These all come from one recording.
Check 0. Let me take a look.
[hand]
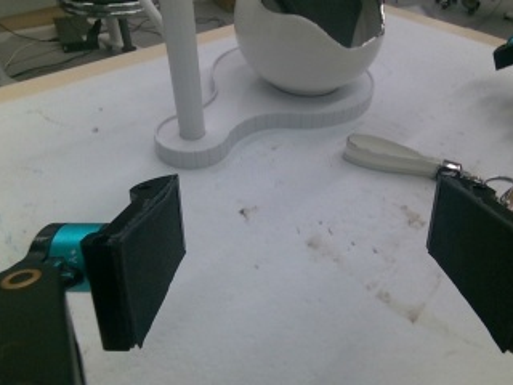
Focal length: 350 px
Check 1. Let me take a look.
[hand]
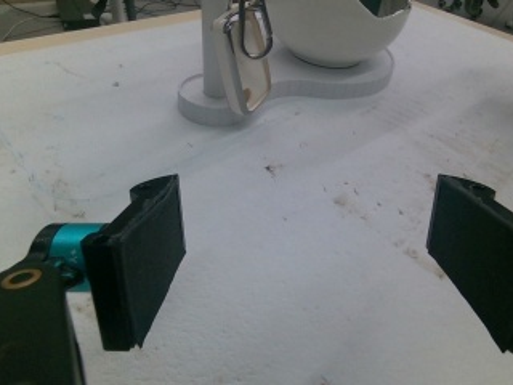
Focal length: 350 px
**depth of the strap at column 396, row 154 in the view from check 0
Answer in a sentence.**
The strap at column 396, row 154 in the view from check 0 is at a depth of 263 millimeters.

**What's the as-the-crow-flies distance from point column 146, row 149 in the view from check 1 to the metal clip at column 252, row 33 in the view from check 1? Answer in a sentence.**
Measured point to point, point column 146, row 149 in the view from check 1 and the metal clip at column 252, row 33 in the view from check 1 are 103 millimeters apart.

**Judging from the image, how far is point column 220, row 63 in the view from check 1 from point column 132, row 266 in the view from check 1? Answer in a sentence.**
distance from point column 220, row 63 in the view from check 1 to point column 132, row 266 in the view from check 1 is roughly 179 millimeters

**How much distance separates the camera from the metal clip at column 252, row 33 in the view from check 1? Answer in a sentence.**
The camera is separated from the metal clip at column 252, row 33 in the view from check 1 by 222 millimeters.

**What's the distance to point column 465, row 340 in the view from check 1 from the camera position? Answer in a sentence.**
Relative to the camera, point column 465, row 340 in the view from check 1 sits at a depth of 158 millimeters.

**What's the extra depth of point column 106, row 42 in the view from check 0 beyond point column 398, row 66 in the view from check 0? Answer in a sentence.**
Relative to point column 398, row 66 in the view from check 0, point column 106, row 42 in the view from check 0 is further back by 1377 millimeters.

